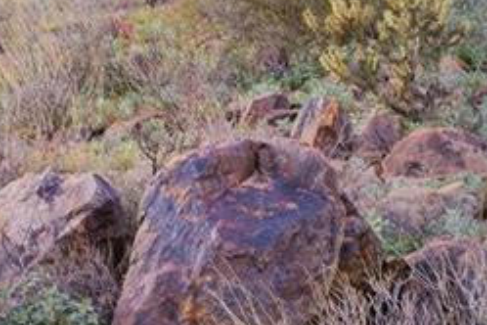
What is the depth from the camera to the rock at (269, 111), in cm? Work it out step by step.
Edges: (238, 120), (293, 106)
True size parallel to the image plane: about 35.3 cm
Apparent size = sqrt((293 - 238)^2 + (120 - 106)^2) = 57 px
Focal length: about 1220 px
Distance = focal length * true size / apparent size = 1220 * 35.3 / 57 = 755.5 cm
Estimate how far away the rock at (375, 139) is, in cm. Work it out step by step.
Edges: (393, 112), (360, 157)
True size parallel to the image plane: about 31.0 cm
Apparent size = sqrt((393 - 360)^2 + (157 - 112)^2) = 56 px
Distance = focal length * true size / apparent size = 1220 * 31.0 / 56 = 675.4 cm
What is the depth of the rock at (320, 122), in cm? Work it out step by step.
Edges: (328, 95), (328, 156)
True size parallel to the image plane: about 30.8 cm
Apparent size = 156 - 95 = 61 px
Distance = focal length * true size / apparent size = 1220 * 30.8 / 61 = 616.0 cm
